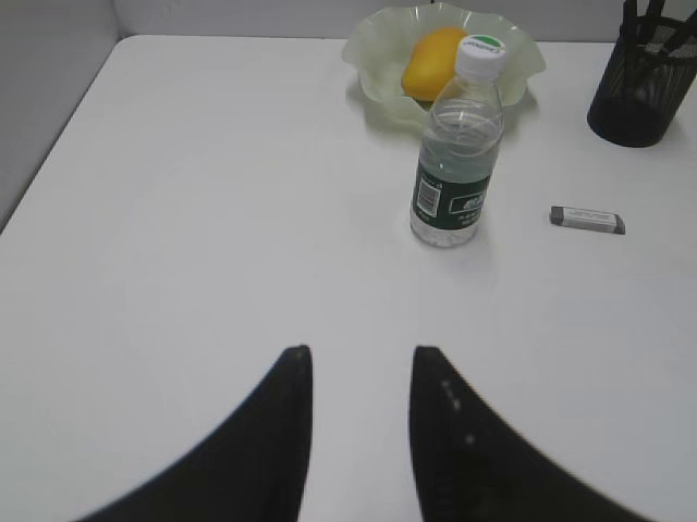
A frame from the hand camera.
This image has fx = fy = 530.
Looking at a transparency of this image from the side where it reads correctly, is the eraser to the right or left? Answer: right
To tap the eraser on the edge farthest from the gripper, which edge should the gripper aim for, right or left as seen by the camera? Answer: right
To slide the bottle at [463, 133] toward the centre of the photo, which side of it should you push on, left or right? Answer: right
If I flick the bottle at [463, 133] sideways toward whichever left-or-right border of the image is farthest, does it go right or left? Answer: left
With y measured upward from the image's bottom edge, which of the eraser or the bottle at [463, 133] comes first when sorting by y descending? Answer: the bottle
